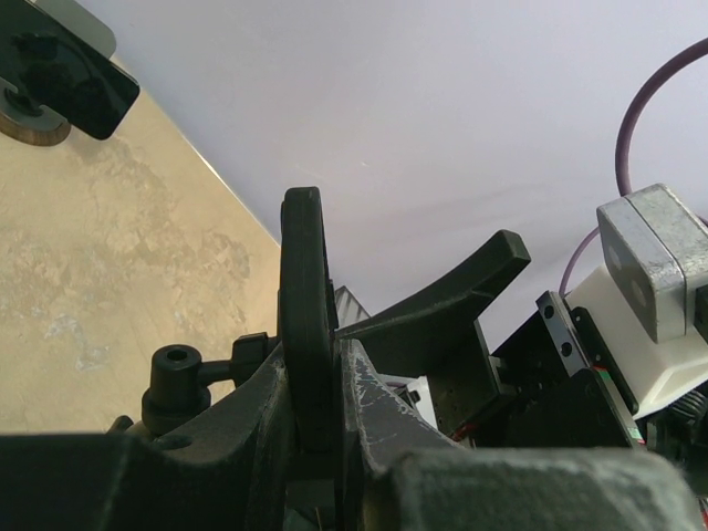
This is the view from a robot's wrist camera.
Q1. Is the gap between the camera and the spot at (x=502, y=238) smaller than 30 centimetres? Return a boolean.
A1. true

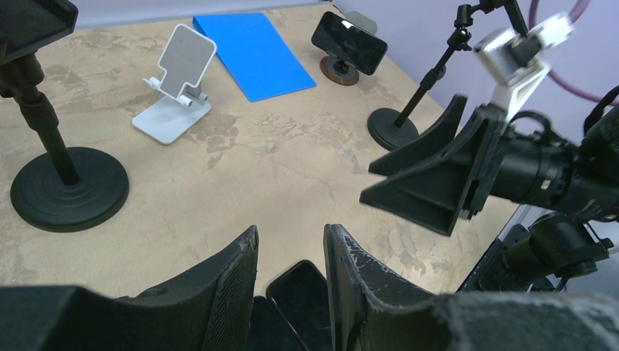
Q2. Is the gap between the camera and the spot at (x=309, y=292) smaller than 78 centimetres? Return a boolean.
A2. true

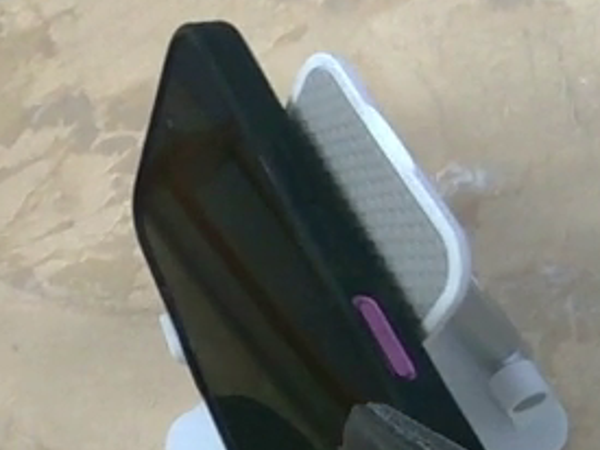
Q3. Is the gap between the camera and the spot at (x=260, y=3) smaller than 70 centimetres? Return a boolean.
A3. true

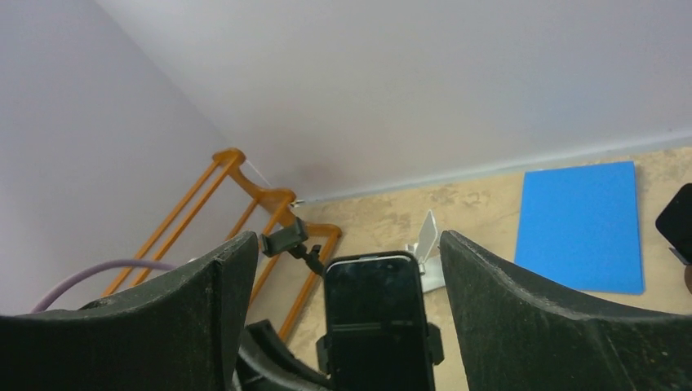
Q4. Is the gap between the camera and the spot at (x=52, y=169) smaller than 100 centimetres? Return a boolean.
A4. true

